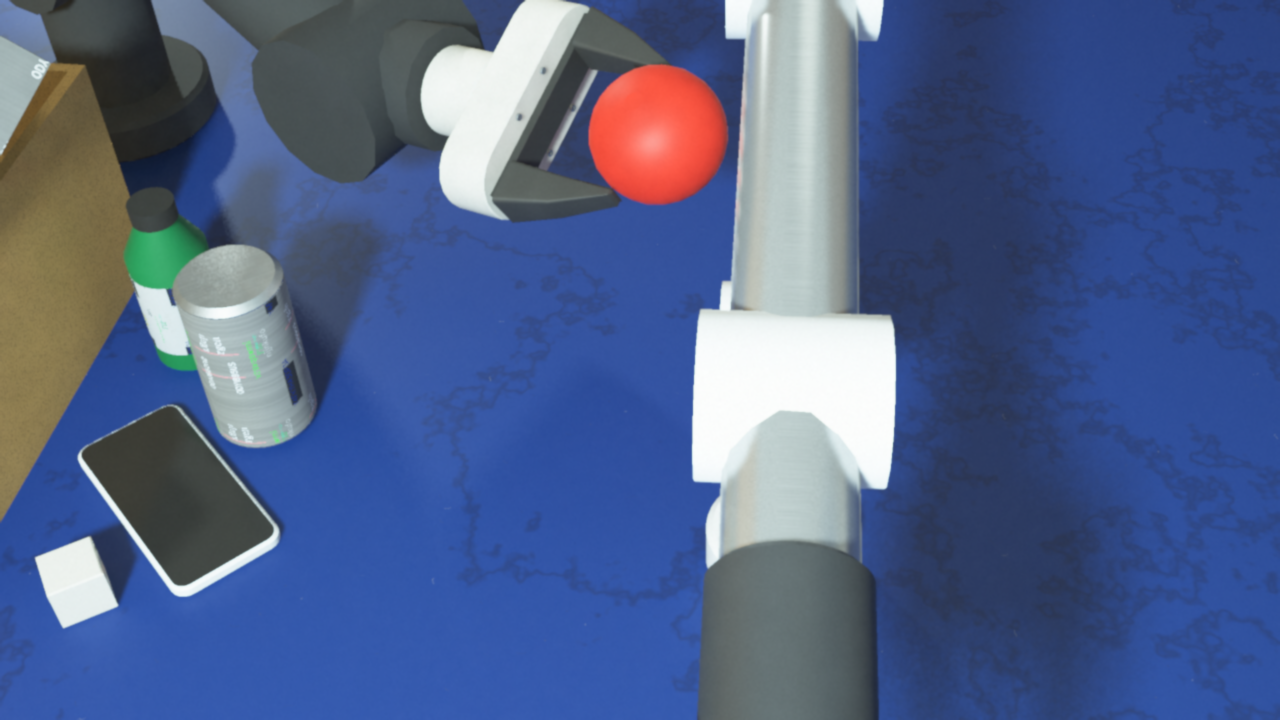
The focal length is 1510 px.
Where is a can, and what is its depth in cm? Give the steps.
Position in the image: (246, 344)
Opposite edges: (216, 248), (281, 442)
Size in pixels = sqrt((281 - 216)**2 + (442 - 248)**2) = 205 px
Physical size ~ 13.1 cm
Distance from the camera = focal length * physical size / size in pixels = 1510 * 13.1 / 205 = 96.5 cm
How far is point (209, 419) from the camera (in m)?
0.993
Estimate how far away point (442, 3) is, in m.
1.007
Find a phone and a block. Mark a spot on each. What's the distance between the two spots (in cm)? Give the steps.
Phone: at (178, 499), depth ~ 93.3 cm
Block: at (76, 582), depth ~ 86.0 cm
Offset across the image ~ 5.4 cm
Depth offset = 93.3 - 86.0 = 7.3 cm
Straight-line distance = sqrt(offset across the image**2 + depth offset**2) = sqrt(5.4**2 + 7.3**2) = 9.1 cm
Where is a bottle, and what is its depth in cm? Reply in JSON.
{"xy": [158, 268], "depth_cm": 96.3}
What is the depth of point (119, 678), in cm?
85.1
